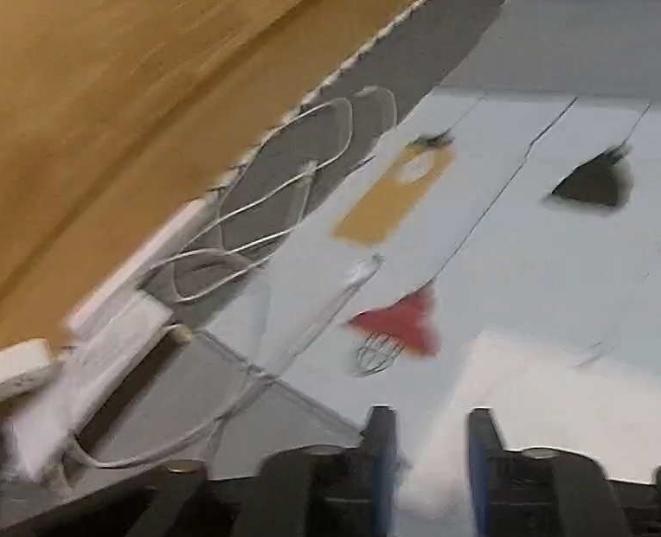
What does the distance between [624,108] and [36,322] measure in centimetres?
57.1

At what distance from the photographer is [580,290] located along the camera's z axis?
14.07 inches

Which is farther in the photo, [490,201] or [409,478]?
[490,201]

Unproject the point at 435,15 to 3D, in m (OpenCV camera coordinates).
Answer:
(0.121, -0.310, 0.739)

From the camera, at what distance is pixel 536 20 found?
62.2 cm

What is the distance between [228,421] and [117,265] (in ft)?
0.904

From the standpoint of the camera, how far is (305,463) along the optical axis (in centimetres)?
10.1

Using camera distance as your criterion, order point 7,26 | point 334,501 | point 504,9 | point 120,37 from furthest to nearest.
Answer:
point 504,9 → point 120,37 → point 7,26 → point 334,501

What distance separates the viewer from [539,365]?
33.7 cm

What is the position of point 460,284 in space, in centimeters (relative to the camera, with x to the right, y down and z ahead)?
(8.4, 1.1, 41.3)

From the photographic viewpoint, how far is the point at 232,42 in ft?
2.166

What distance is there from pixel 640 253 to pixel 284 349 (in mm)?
251

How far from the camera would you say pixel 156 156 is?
642mm

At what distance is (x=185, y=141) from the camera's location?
0.656 meters

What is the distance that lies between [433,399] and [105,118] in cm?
43.3

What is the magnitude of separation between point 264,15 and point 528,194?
1.277 feet

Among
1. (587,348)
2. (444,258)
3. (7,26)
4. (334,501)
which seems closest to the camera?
(334,501)

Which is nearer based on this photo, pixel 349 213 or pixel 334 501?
pixel 334 501

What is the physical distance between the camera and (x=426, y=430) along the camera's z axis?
1.142 feet

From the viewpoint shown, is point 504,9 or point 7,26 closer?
point 7,26

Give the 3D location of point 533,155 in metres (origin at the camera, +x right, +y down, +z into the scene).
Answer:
(0.152, -0.087, 0.467)

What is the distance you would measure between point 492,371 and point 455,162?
0.710 ft

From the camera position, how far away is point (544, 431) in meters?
0.307
